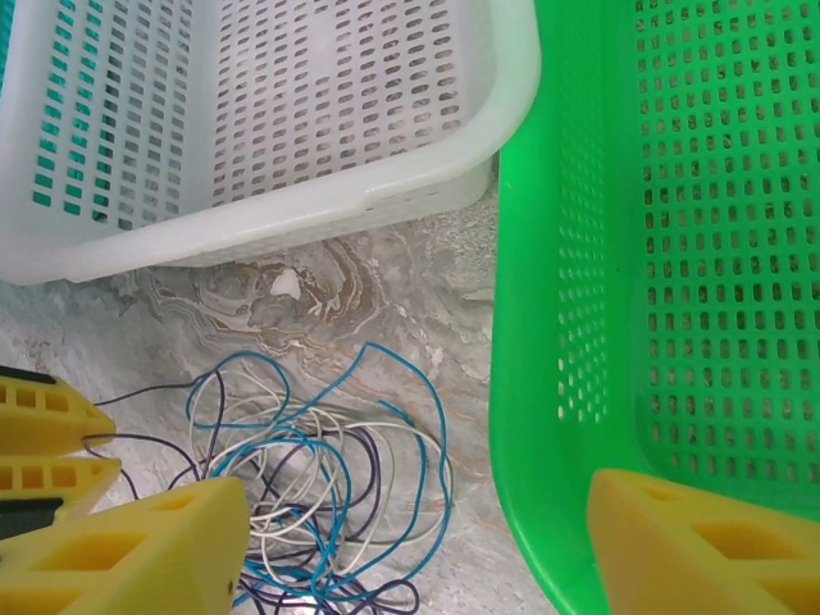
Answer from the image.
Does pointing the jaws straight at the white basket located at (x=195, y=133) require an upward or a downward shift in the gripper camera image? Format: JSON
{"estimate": "up"}
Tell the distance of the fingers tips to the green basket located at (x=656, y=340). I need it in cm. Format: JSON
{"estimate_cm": 16.1}
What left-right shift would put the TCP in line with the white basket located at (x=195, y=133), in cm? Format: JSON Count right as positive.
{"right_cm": -14.8}
